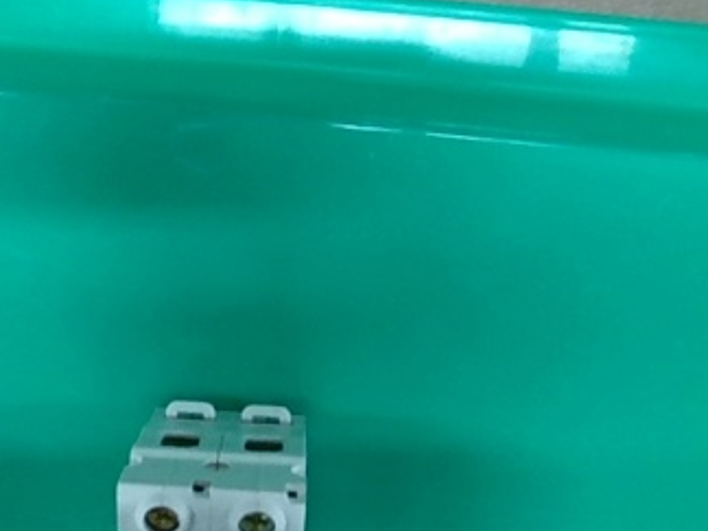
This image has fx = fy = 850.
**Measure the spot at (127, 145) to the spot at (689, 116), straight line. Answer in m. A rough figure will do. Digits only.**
0.11

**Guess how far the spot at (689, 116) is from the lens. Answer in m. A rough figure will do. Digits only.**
0.16

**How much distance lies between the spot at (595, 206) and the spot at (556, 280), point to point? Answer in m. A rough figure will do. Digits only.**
0.02

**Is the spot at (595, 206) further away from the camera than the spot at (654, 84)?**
yes

